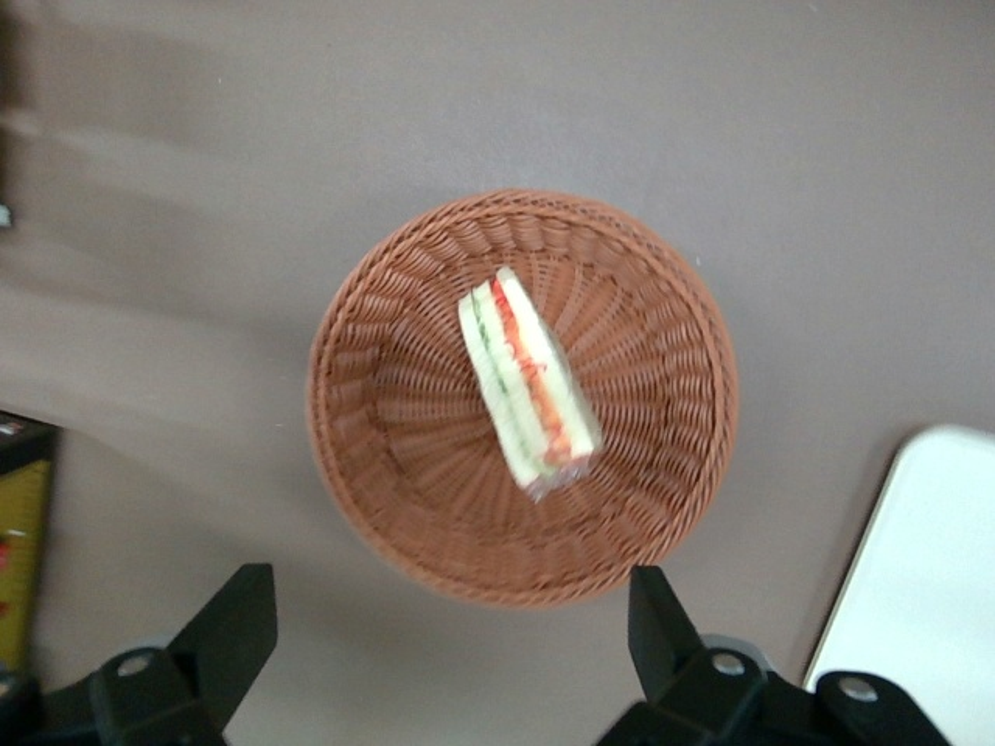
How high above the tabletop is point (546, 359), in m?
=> 0.094 metres.
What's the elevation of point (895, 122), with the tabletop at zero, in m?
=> 0.000 metres.
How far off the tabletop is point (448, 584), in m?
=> 0.054 metres.
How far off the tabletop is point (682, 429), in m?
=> 0.031 metres.
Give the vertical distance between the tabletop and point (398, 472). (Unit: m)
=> 0.015 metres.
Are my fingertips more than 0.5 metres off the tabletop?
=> No.
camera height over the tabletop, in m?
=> 0.455 metres.
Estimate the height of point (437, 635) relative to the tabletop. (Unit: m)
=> 0.000 metres.
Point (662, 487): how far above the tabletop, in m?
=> 0.032 metres.
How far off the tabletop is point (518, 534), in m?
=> 0.016 metres.
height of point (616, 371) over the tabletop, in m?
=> 0.019 metres.
